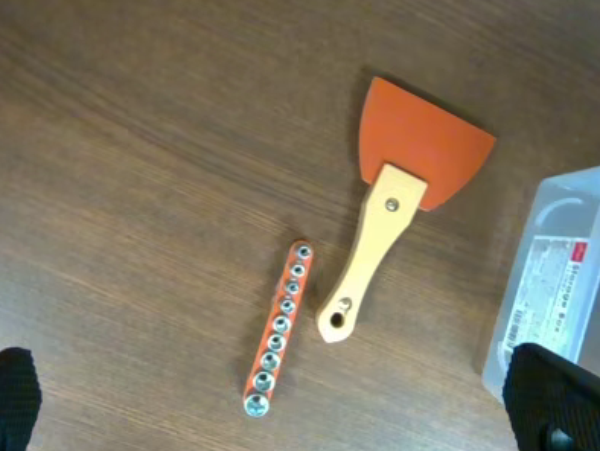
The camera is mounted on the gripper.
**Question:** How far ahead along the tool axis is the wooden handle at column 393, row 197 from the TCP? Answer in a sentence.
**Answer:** Measured along the approach axis, the fingertips are short of the wooden handle by 0.240 meters.

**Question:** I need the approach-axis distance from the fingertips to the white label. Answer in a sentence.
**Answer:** The approach depth from the fingertips to the white label is about 0.192 meters.

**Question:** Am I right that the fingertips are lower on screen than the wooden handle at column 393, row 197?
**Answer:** Yes.

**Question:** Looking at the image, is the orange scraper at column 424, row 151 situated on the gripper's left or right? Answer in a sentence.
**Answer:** From the hand's current position, the orange scraper is to the right.

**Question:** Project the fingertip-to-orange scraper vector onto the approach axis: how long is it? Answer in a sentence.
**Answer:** Counting only the direction the gripper points, the orange scraper is ahead of the jaw tips by 0.258 meters.

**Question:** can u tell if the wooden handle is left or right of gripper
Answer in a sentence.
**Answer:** Relative to the end effector, the wooden handle falls on the right.

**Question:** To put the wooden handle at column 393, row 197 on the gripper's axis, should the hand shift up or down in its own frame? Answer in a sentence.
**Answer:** To aim directly at the wooden handle at column 393, row 197, the end effector must shift, in its own frame, down.

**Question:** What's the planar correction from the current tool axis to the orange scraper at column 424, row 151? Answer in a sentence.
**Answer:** The in-plane displacement from the gripper axis to the orange scraper at column 424, row 151 amounts to 0.105 meters to the right and 0.052 meters down.

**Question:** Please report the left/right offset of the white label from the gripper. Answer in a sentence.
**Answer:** Seen from the wrist camera, the white label is offset from the fingertips by 0.177 meters to the right.

